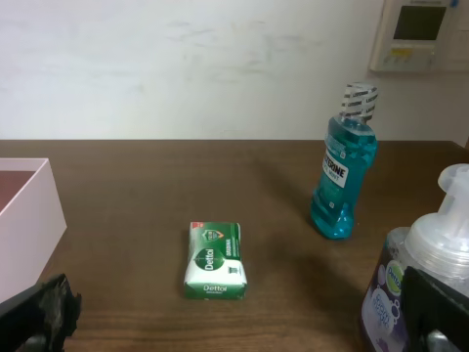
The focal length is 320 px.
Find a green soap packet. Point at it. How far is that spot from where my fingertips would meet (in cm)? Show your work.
Where the fingertips would meet: pixel (223, 291), depth ≈ 9.5 cm
Green soap packet: pixel (214, 282), depth ≈ 28.4 cm
Ahead = object depth - fingertip depth = 28.4 - 9.5 = 18.9 cm
Right of the fingertips ≈ -0.8 cm
Down from the fingertips ≈ 6.1 cm
Total distance = √(ahead² + right² + down²) = √(18.9² + (-0.8)² + 6.1²) = 19.9 cm
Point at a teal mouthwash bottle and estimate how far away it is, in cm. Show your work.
Pixel: (349, 140)
Edge pixels: (331, 237), (363, 84)
Span in pixels = √((363 - 331)² + (237 - 84)²) = 156 px
Actual span ≈ 17.5 cm
Depth = focal length · actual span / span in pixels = 320 · 17.5 / 156 = 35.9 cm
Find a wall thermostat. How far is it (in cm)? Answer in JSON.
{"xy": [436, 32], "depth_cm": 56.1}
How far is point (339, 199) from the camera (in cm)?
36.6
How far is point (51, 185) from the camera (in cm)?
33.7
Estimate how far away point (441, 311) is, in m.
0.070
